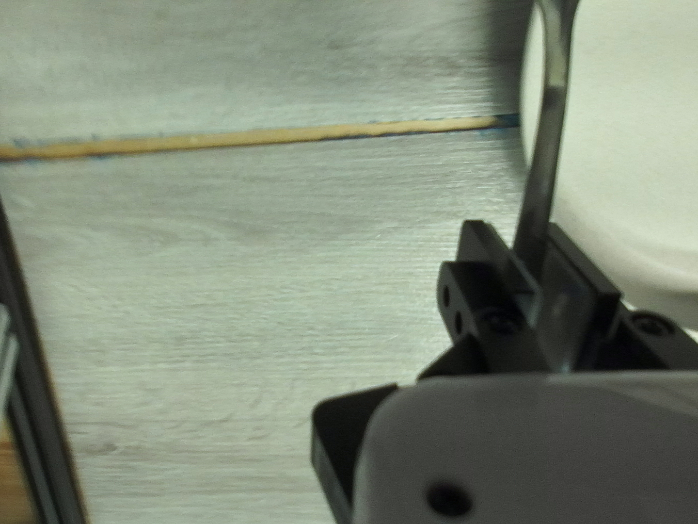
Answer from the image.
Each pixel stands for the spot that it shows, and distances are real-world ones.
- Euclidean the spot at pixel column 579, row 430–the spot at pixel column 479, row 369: 0.031 m.
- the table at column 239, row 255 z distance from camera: 0.271 m.
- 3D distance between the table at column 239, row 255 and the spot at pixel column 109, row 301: 0.080 m.
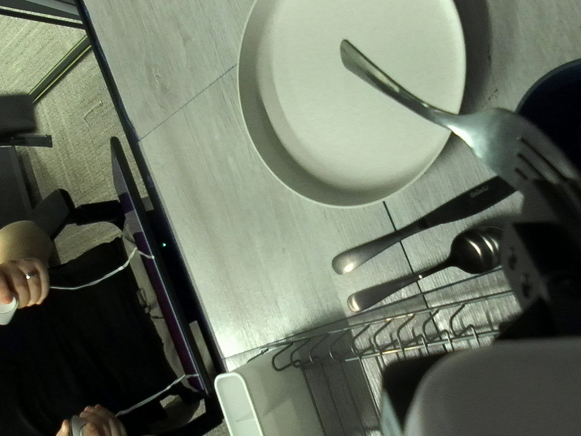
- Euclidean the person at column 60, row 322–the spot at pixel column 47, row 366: 0.090 m.
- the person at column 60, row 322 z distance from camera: 1.168 m.
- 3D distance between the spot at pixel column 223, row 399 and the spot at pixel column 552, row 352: 0.516 m.
